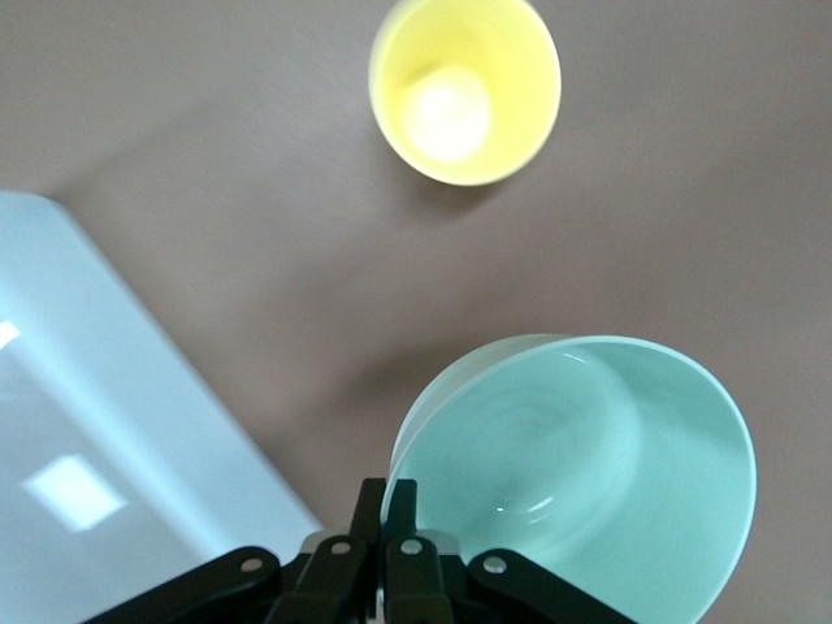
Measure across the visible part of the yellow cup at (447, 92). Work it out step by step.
Physical span ~ 8.3 cm
Edge pixels: (371, 92), (559, 92)
Span in pixels = 559 - 371 = 188 px
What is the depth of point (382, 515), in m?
0.136
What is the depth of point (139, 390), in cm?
23.9
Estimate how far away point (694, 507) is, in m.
0.179
